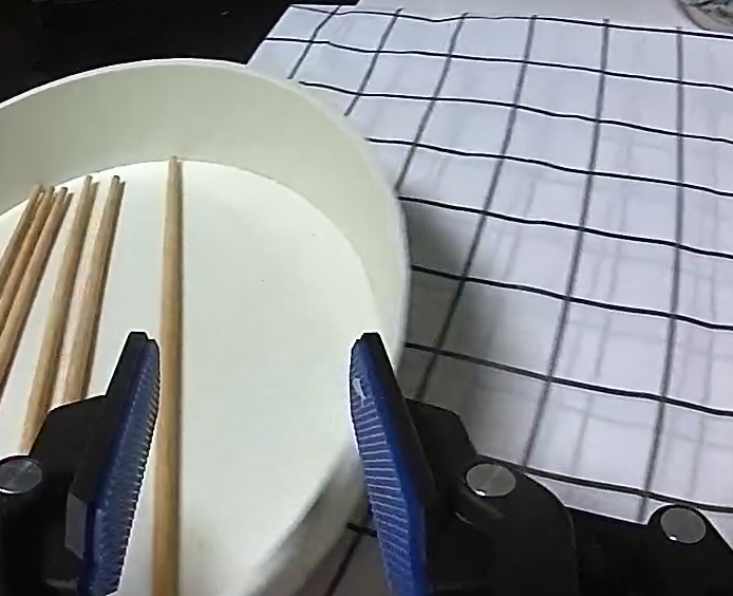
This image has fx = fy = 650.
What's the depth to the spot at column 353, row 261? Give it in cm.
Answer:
26.2 cm
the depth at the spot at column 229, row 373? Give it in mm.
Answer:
240 mm
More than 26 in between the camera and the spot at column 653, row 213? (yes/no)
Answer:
no
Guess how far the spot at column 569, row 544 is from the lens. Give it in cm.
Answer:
7.4 cm
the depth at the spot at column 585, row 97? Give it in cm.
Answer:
33.3 cm
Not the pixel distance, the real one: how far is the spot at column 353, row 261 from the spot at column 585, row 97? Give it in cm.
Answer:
17.3 cm
